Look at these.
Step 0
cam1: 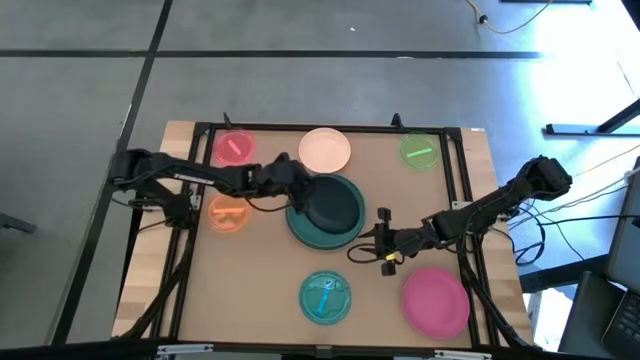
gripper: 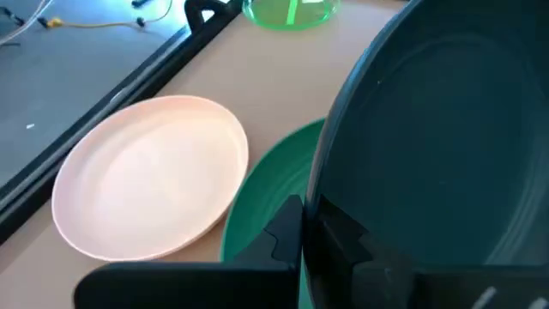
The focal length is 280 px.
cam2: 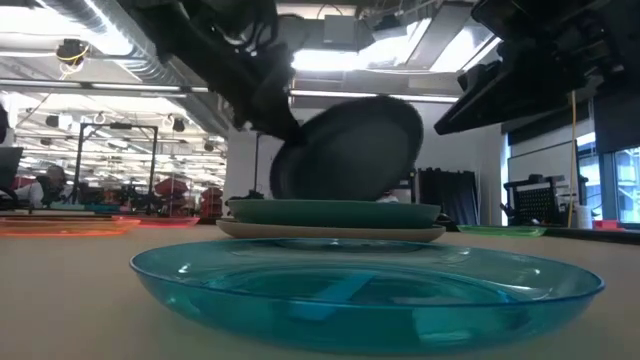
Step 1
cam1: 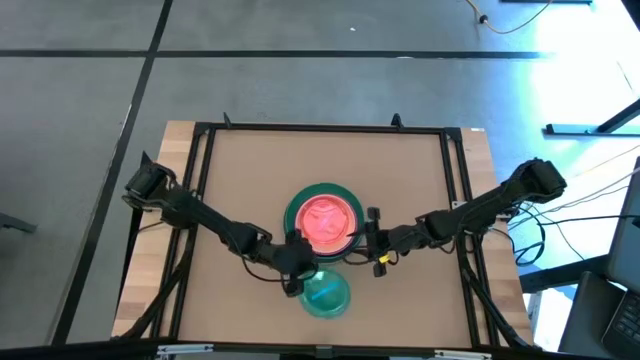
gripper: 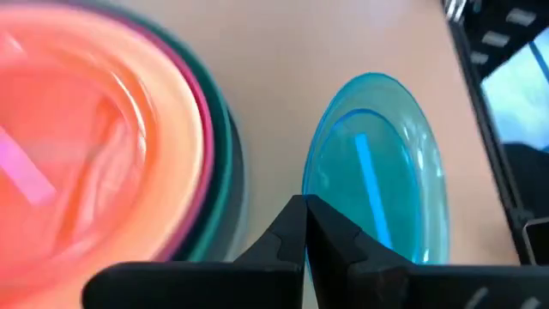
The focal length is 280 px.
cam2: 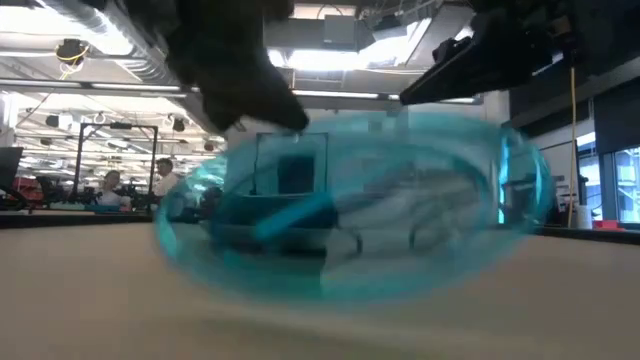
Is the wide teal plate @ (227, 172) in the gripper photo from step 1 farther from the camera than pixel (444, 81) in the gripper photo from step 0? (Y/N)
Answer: Y
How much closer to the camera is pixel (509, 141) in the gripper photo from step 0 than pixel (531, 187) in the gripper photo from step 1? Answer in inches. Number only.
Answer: 4.8
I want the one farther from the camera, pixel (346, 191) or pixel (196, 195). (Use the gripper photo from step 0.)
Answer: pixel (196, 195)
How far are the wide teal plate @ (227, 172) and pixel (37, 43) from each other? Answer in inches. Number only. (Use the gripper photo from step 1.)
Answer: 5.6
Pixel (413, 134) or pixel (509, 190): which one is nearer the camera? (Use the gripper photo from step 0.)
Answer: pixel (413, 134)
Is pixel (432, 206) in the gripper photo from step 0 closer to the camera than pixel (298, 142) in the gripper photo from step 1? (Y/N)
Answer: Y
